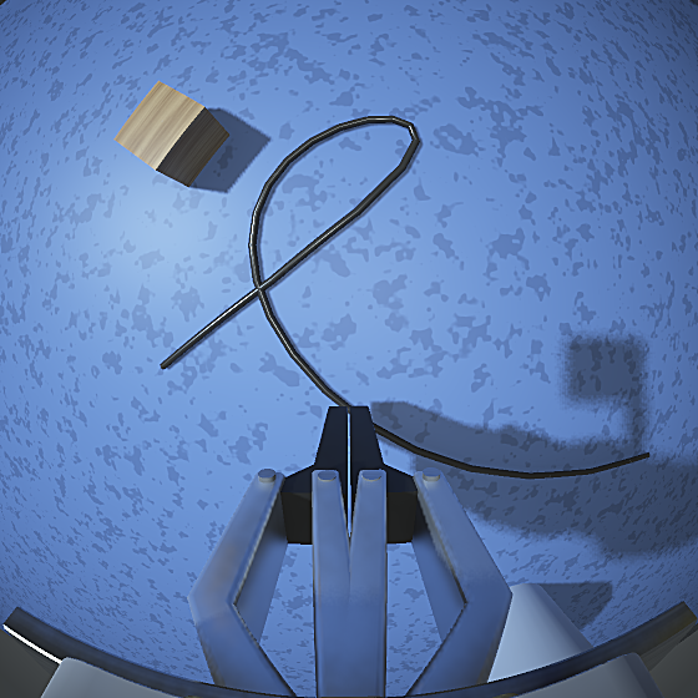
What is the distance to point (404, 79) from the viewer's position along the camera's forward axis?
129mm

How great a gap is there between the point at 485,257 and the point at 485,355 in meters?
0.046

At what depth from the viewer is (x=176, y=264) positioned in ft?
0.483

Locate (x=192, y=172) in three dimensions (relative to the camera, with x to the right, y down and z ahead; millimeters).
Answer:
(-71, -80, 133)

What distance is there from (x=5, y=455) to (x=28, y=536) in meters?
0.096

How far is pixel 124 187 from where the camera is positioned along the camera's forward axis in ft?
0.456

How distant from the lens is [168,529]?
17.8 centimetres

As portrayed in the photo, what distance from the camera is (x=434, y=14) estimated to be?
119mm

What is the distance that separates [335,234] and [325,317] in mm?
36

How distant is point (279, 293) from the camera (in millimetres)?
150

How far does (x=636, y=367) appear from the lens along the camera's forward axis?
0.155 metres

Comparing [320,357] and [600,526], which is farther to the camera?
[600,526]

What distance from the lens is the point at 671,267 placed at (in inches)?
5.62

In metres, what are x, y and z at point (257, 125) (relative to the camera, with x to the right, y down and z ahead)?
(-0.042, -0.104, 0.134)

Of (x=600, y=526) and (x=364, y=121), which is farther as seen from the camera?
(x=600, y=526)

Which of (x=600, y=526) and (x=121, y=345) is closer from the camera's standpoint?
(x=121, y=345)

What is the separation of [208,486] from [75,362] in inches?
4.21
